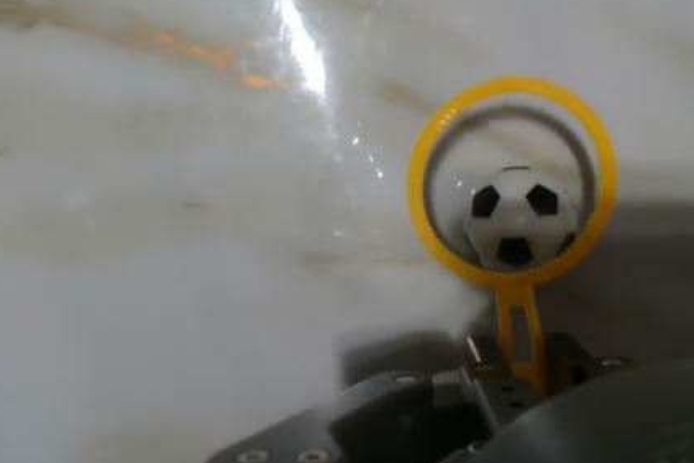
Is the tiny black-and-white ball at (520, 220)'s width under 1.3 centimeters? no
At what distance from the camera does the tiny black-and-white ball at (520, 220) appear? 22.0 centimeters.
